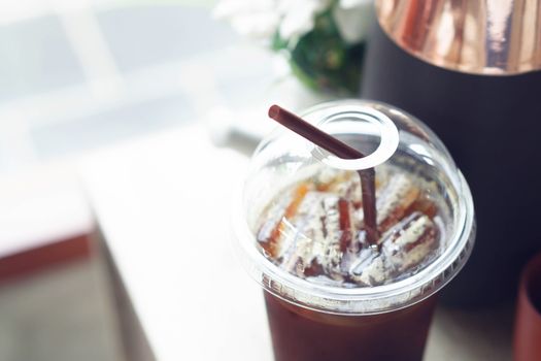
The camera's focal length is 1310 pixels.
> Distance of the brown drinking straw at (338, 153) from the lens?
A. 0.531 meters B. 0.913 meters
A.
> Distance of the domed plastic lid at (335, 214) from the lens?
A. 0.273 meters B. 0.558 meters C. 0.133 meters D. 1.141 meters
B.
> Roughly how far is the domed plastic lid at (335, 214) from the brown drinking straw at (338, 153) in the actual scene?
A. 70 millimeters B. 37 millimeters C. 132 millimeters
B.
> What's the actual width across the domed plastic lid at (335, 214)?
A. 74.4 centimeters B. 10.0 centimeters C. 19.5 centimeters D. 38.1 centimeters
B.
